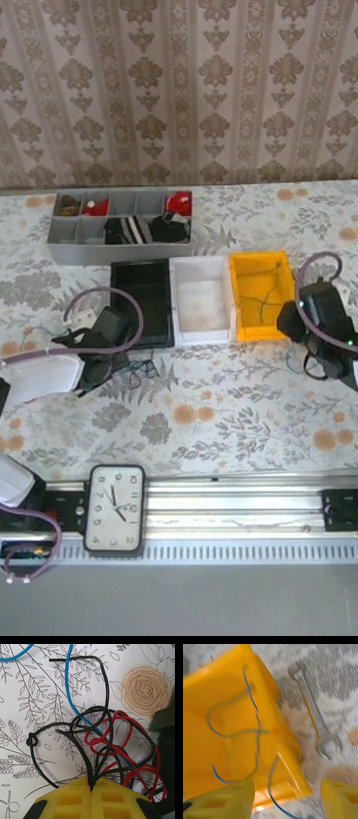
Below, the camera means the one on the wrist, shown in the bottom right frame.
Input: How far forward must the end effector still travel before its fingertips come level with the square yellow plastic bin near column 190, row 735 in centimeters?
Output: That'd be 8.3 cm.
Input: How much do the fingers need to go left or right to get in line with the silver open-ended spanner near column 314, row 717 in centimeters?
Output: 3.6 cm right, more or less.
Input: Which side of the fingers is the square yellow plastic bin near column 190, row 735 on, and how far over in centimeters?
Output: Roughly 11.6 cm left for the square yellow plastic bin near column 190, row 735.
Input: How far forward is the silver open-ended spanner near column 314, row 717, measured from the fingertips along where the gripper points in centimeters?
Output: Roughly 10.6 cm ahead of the tips.
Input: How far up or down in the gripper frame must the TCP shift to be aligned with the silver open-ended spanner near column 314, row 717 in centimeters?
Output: 1.0 cm up relative to the gripper axis.
